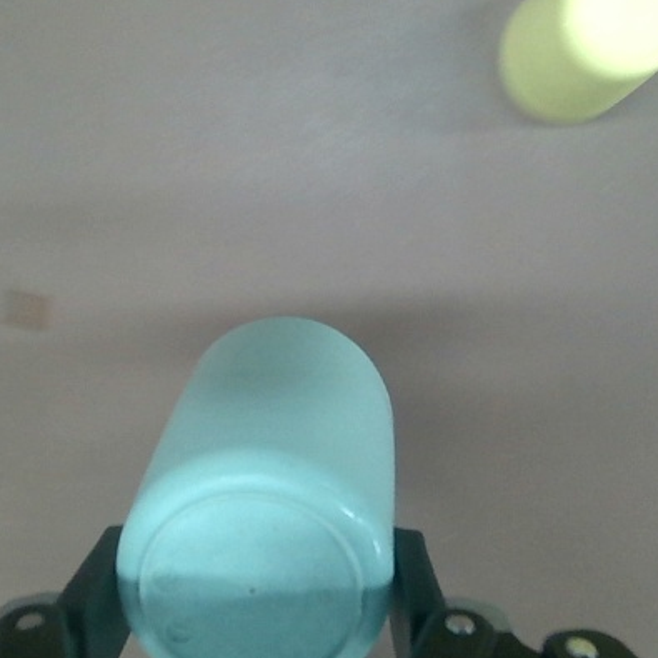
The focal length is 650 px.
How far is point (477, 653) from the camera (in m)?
0.106
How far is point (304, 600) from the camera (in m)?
0.123
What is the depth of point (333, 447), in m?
0.133
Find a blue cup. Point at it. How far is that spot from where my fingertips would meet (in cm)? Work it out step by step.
Where the fingertips would meet: pixel (268, 560), depth ≈ 16.4 cm
Blue cup: pixel (257, 543), depth ≈ 12.1 cm
Forward = object depth - fingertip depth = 12.1 - 16.4 = -4.3 cm
Right of the fingertips ≈ 0.1 cm
Down from the fingertips ≈ -1.9 cm
Total distance = √(forward² + right² + down²) = √((-4.3)² + 0.1² + (-1.9)²) = 4.7 cm
